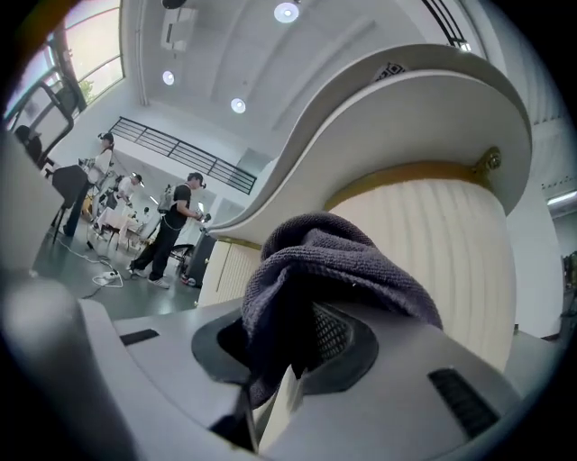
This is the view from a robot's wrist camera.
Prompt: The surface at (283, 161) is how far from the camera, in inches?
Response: About 5.6 in

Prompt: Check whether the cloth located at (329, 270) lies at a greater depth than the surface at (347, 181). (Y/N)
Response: N

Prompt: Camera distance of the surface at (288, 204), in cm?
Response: About 20.9 cm

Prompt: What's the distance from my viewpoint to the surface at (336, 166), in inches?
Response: About 4.7 in

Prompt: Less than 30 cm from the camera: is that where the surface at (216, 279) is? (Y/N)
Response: N

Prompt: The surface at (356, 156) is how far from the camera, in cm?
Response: About 10.2 cm

